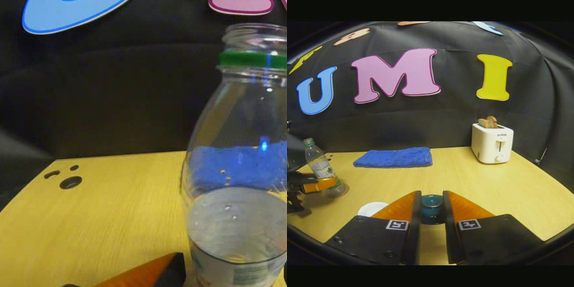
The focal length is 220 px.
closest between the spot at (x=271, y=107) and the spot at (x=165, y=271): The spot at (x=271, y=107).
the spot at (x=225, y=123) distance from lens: 7.6 cm.
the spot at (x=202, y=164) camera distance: 8.3 cm.
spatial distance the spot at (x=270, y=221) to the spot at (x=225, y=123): 5.0 cm.
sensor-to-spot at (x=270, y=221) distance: 7.0 cm.
